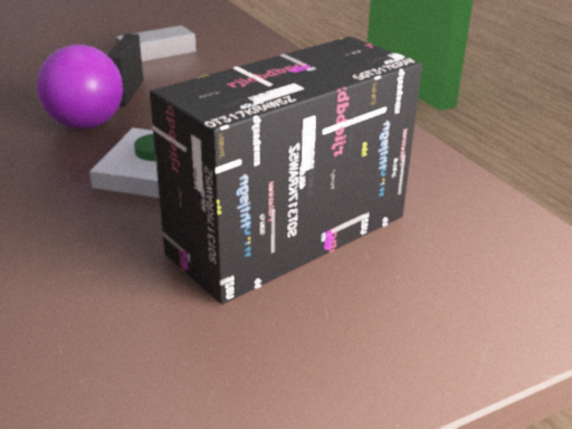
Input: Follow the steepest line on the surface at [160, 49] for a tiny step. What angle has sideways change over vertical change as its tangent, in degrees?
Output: 0
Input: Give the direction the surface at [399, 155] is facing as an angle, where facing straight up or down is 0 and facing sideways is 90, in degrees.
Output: 90
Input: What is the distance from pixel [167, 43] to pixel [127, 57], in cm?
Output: 10.8
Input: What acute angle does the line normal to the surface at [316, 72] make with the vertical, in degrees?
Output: 0
